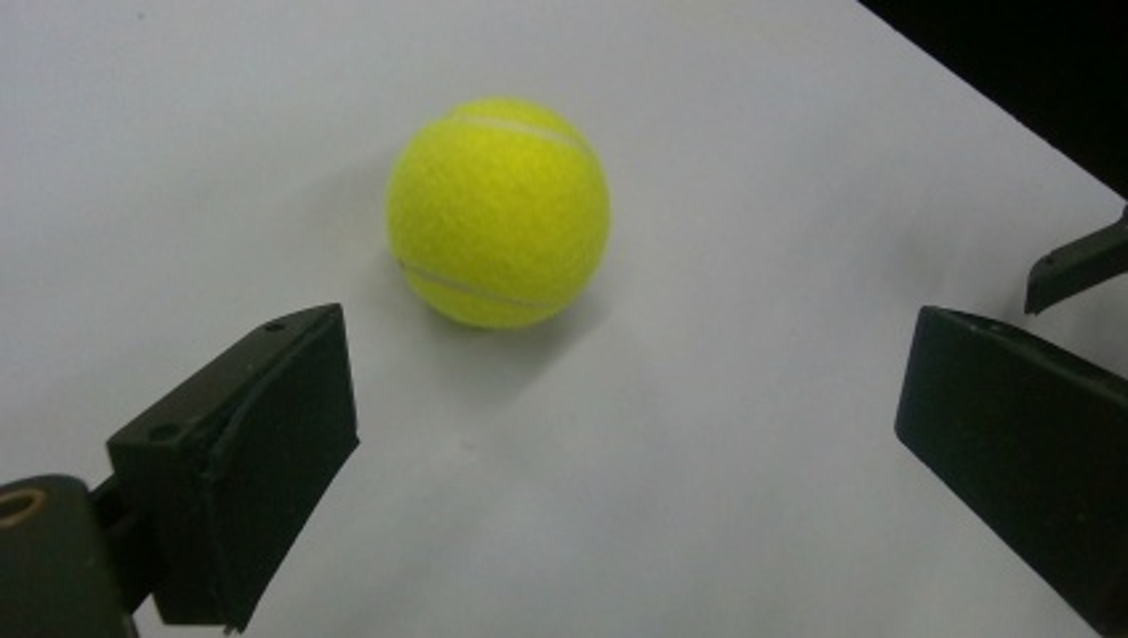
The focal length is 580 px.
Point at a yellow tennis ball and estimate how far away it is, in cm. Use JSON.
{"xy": [498, 211], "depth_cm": 14.3}
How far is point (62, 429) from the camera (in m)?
0.147
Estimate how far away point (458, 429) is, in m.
0.175
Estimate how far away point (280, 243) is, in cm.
18.6
